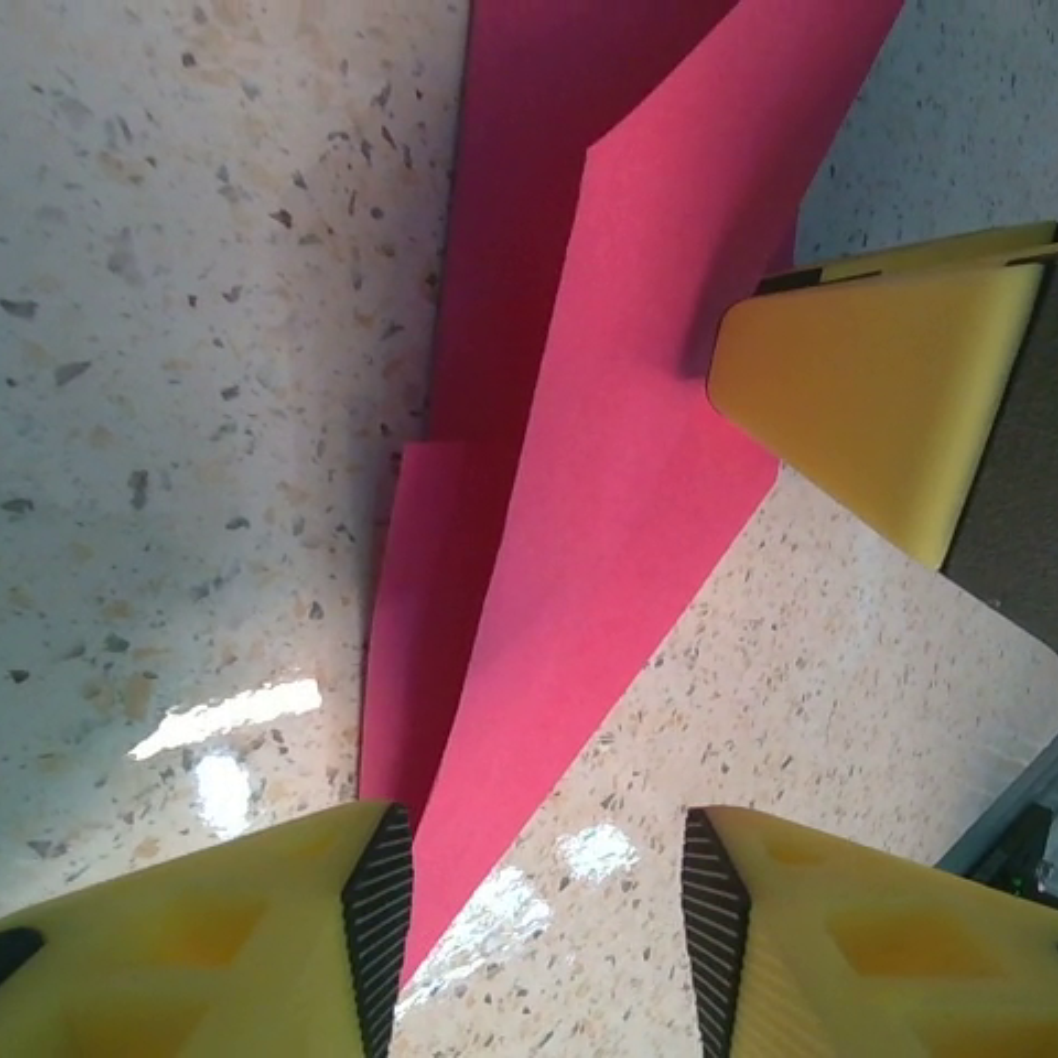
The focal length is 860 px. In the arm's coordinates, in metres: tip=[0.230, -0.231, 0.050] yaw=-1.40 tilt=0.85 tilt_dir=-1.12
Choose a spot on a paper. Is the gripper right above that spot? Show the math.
Paper: at (646, 142)
Where the gripper would land: (332, 719)
Gap right in the image ≈ 0.027 m
Gap up in the image ≈ 0.074 m
Image right, in the arm's axes = (cos(yaw), sin(yaw)) = (cos(-1.40), sin(-1.40)) = (0.170, -0.985)
Image up, in the arm's axes = (-sin(yaw), cos(yaw)) = (0.985, 0.170)
Move = gap right * image right + gap up * image up = 0.027 * (0.170, -0.985) + 0.074 * (0.985, 0.170) = (0.077, -0.014) m
Goal = tip + move = (0.230, -0.231) + (0.077, -0.014) = (0.307, -0.245) m
Distance to move = sqrt(0.077^2 + (-0.014)^2) = 0.078 m
Lined up (within 0.02 m)? 0.078 >= 0.02, so no
